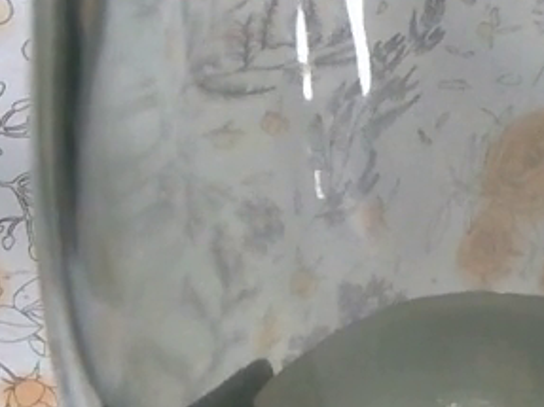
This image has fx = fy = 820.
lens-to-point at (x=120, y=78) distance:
10 inches
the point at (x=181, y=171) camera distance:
11 inches
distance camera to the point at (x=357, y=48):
10 inches
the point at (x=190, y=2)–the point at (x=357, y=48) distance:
2 inches
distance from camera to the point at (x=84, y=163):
11 inches
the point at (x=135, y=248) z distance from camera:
11 inches
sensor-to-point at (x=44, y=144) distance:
11 inches
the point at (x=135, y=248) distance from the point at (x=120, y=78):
2 inches
